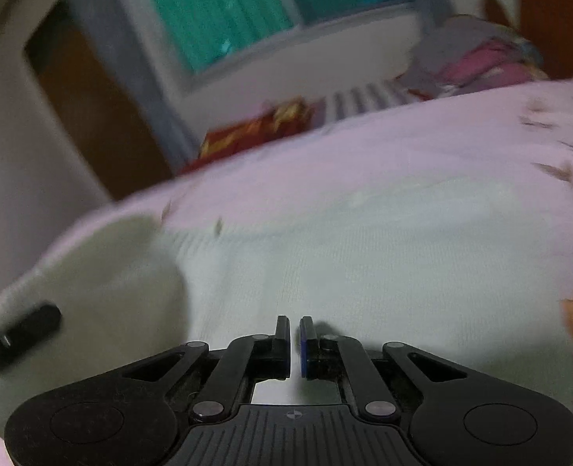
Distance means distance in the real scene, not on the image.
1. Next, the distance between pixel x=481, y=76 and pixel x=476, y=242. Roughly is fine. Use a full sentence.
From pixel x=481, y=76 to pixel x=476, y=242 it is 44 inches.
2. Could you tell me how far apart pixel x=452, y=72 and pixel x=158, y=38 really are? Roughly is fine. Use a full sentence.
The segment joining pixel x=452, y=72 and pixel x=158, y=38 has a length of 69 inches.
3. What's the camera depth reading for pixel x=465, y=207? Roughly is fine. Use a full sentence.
Along the camera's viewing axis, pixel x=465, y=207 is 8 inches out.
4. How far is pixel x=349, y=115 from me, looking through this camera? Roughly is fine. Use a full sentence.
The camera is separated from pixel x=349, y=115 by 49 inches.
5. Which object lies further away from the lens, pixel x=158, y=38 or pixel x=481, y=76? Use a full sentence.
Of pixel x=158, y=38 and pixel x=481, y=76, the more distant from the viewpoint is pixel x=158, y=38.
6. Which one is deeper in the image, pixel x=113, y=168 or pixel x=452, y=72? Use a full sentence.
In this photo, of pixel x=452, y=72 and pixel x=113, y=168, the more distant one is pixel x=113, y=168.
